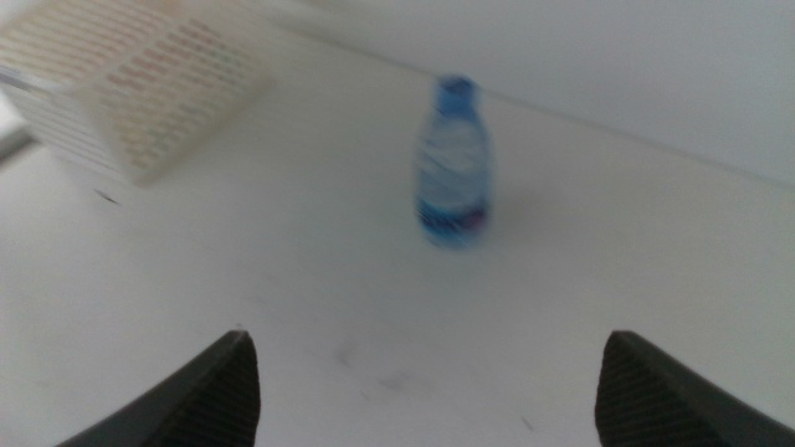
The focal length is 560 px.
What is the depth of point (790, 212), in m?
0.522
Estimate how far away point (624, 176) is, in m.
0.564
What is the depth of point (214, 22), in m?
0.663
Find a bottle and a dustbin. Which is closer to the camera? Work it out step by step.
Bottle: pixel (454, 168), depth: about 44.8 cm
Dustbin: pixel (137, 86), depth: about 56.3 cm
Comparison: 44.8 < 56.3
Closer: bottle
